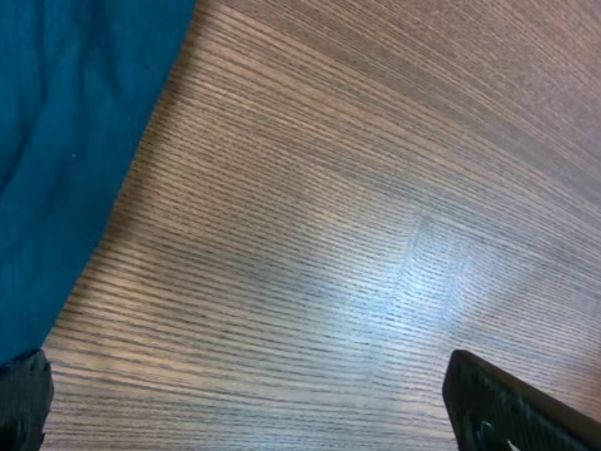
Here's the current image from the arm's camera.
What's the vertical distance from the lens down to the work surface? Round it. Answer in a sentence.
The camera is at 5 inches.

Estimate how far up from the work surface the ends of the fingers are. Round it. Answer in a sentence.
I'd estimate 2 inches.

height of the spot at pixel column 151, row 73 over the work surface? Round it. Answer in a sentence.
It's 1 inch up.

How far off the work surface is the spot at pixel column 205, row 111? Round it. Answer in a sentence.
Its height is 0 inches.

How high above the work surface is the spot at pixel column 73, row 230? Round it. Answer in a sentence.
Its height is 1 inch.

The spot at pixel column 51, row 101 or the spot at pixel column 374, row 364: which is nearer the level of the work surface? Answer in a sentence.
The spot at pixel column 374, row 364 is lower.

